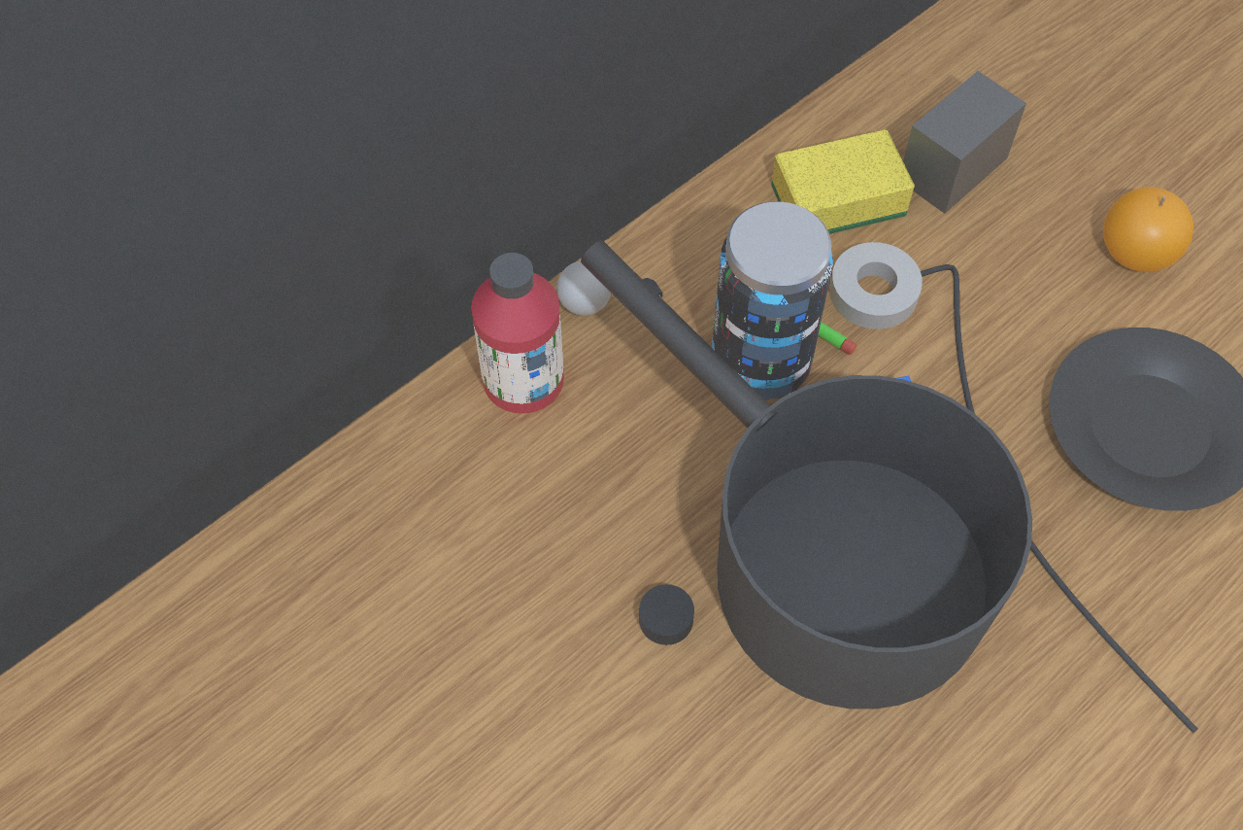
the bottle near [519, 336] - width (centimetres) = 6.0
the pot near [852, 522] distance to camera (centimetres) = 106.9
the jar near [772, 295]–the bottle near [519, 336] distance (centimetres) = 17.9
